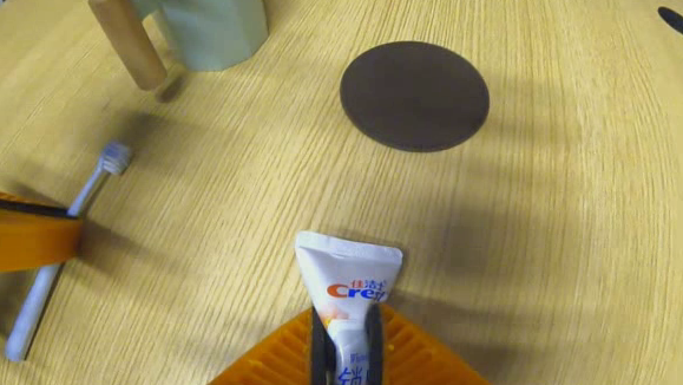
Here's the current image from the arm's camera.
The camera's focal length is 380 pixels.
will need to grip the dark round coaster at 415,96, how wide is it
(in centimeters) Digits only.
8.2

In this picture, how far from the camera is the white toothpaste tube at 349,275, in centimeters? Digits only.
13.8

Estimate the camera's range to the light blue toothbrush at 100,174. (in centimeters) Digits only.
17.8

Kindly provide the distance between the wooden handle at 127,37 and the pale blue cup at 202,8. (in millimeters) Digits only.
43

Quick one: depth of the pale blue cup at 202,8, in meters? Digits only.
0.175

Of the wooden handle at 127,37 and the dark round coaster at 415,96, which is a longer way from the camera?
dark round coaster

